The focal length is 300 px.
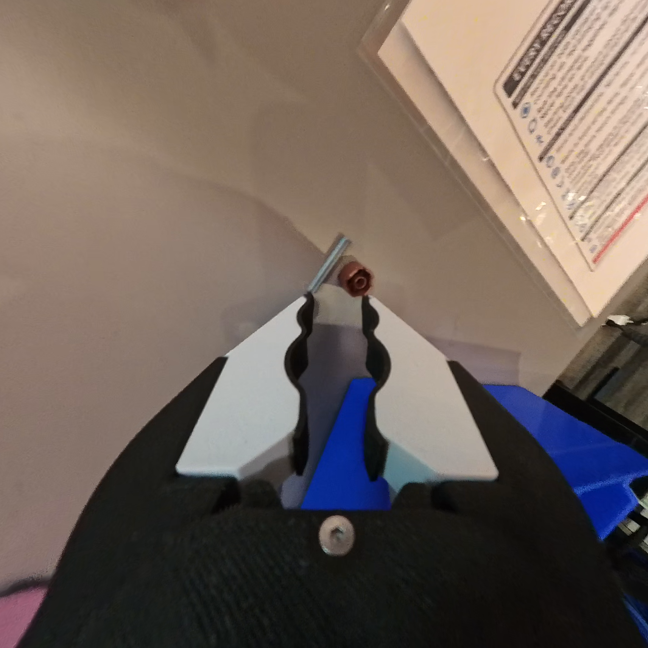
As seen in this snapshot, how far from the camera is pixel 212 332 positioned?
5.90 inches

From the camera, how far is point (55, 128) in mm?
101

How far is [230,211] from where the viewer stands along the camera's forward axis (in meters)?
0.128

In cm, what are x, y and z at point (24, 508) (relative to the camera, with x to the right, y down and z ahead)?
(-14.7, 9.1, 15.8)

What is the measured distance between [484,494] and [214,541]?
0.050 meters

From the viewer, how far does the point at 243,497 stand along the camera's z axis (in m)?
0.064

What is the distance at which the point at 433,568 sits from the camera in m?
0.045

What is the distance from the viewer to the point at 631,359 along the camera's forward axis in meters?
1.909

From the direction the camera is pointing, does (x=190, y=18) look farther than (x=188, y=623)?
Yes

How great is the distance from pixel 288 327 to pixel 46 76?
103mm

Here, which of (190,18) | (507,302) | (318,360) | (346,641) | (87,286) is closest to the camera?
(346,641)

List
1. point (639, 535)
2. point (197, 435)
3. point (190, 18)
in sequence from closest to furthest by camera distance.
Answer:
point (197, 435) < point (190, 18) < point (639, 535)

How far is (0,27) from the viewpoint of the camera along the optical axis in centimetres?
8.9

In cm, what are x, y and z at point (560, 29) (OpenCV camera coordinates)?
(11.1, -13.7, 13.7)

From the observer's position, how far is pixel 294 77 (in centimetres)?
11.5

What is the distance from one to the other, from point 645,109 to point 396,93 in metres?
0.172

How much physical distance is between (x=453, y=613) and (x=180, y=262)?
136 mm

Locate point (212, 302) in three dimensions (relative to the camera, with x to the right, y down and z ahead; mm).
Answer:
(-51, -10, 143)

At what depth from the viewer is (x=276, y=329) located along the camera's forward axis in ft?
0.354

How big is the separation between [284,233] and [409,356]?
3.22 inches

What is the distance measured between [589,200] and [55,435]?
0.332m

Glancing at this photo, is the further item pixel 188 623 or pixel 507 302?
pixel 507 302
